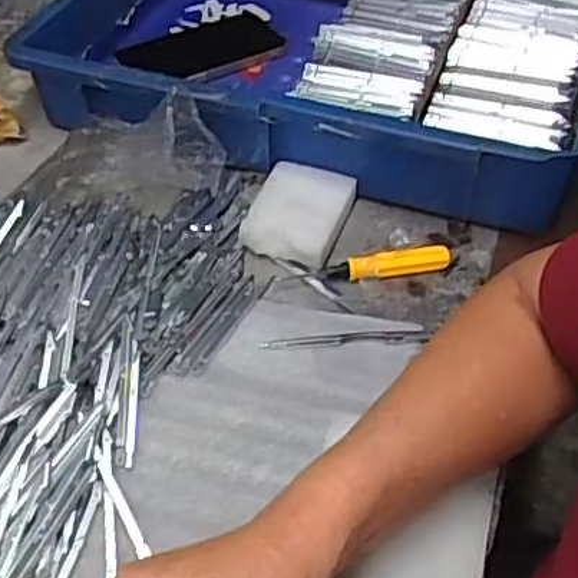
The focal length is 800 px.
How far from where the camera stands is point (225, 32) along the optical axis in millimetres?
718

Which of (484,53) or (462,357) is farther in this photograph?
(484,53)

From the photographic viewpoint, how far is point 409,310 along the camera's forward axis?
50.1 centimetres

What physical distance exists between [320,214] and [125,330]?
0.151 meters

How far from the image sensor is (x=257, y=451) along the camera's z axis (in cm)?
43.0

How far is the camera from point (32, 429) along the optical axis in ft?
1.384

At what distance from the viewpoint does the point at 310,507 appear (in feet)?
1.034

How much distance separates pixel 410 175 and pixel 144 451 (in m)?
0.249

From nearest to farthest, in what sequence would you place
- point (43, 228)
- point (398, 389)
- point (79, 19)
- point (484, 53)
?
1. point (398, 389)
2. point (43, 228)
3. point (484, 53)
4. point (79, 19)

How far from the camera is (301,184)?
0.551 metres

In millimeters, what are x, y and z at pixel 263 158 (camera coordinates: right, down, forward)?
(-18, -93, 572)

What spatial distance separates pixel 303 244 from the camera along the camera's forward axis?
515 mm

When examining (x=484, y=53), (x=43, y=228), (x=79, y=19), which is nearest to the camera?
(x=43, y=228)

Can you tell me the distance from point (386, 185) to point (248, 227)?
3.88 inches

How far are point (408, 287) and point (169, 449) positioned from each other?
186 mm

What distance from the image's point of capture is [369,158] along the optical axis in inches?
21.04

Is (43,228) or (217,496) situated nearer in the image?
(217,496)

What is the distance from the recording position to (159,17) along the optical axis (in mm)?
729

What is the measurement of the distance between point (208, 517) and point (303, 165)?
25.8 cm

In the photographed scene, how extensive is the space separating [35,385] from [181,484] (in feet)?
0.324

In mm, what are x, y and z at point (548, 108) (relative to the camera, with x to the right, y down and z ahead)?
(173, -120, 534)

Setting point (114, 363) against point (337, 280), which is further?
point (337, 280)

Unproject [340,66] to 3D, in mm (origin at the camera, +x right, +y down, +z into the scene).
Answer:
(38, -166, 597)
